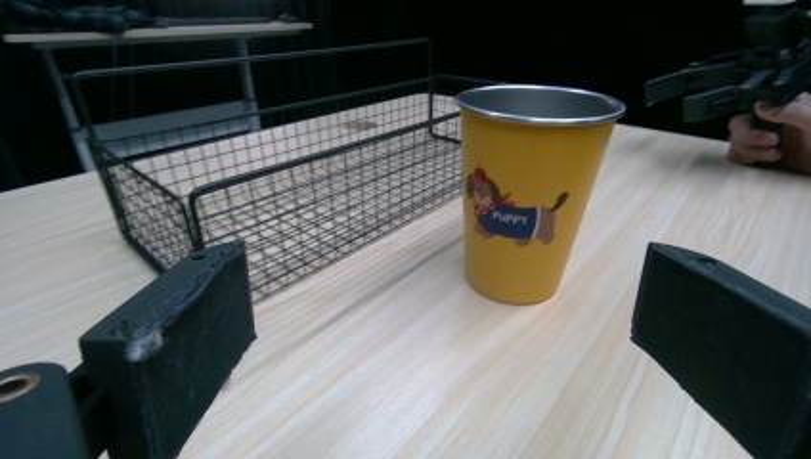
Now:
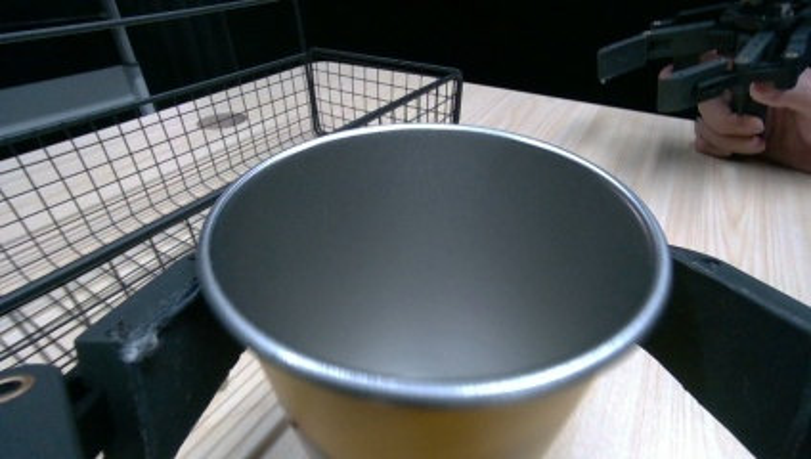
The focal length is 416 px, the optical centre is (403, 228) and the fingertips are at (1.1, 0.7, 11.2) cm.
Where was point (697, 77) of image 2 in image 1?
[710, 97]
